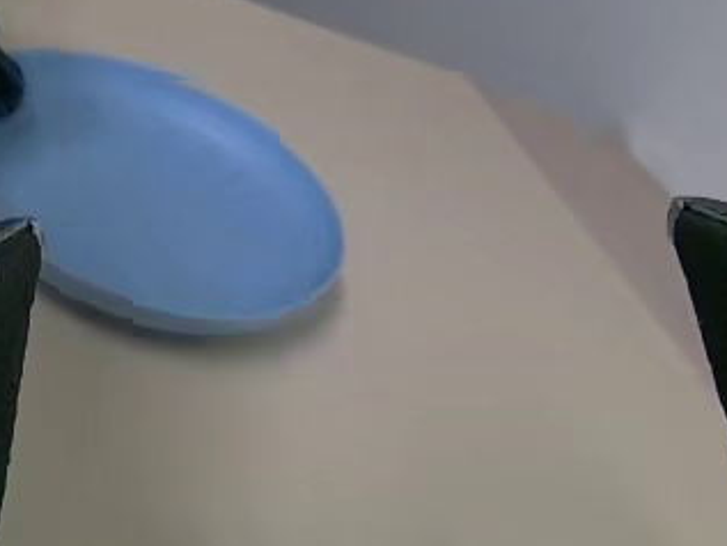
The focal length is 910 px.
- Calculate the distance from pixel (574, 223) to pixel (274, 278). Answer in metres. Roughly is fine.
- Close to 0.32 metres.
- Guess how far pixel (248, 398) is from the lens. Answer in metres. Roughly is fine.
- The depth is 0.36 metres.
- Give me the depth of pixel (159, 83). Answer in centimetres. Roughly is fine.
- 49 centimetres from the camera.
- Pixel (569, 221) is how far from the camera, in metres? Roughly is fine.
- It's about 0.68 metres away.
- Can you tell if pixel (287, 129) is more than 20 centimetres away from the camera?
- yes
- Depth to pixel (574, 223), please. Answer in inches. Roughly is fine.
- 27 inches.
